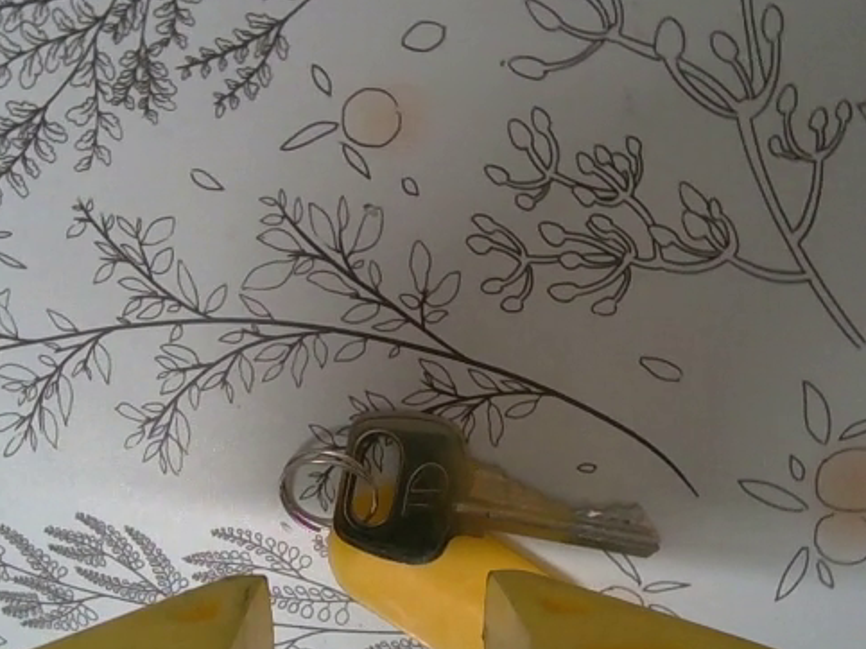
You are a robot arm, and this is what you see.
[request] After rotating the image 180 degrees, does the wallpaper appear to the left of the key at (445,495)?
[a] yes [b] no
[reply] b
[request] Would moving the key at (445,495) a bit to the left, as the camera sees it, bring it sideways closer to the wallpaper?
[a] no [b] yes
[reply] b
